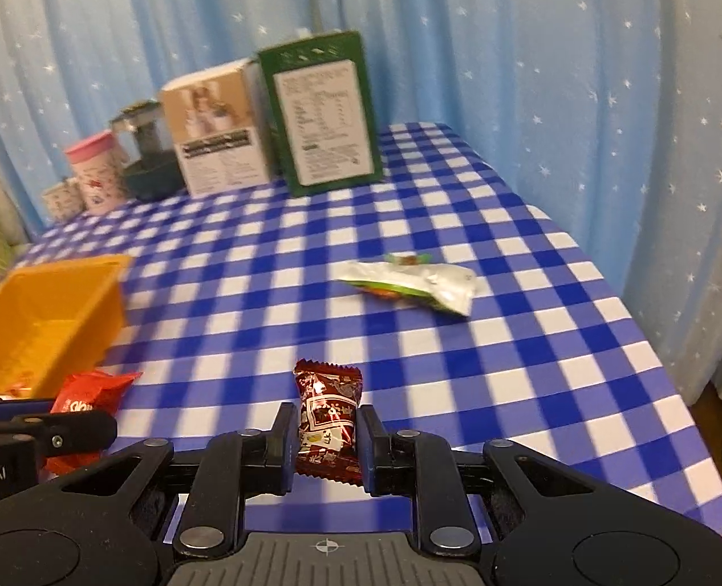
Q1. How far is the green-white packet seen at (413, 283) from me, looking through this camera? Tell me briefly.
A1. Approximately 351 mm.

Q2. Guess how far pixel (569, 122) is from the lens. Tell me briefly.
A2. Estimated at 740 mm.

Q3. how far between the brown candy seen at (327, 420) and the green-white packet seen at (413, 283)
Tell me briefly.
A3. approx 227 mm

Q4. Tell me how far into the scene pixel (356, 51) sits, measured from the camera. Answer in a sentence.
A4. That's 454 mm.

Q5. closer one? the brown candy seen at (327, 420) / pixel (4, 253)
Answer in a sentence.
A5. The closer one is the brown candy seen at (327, 420).

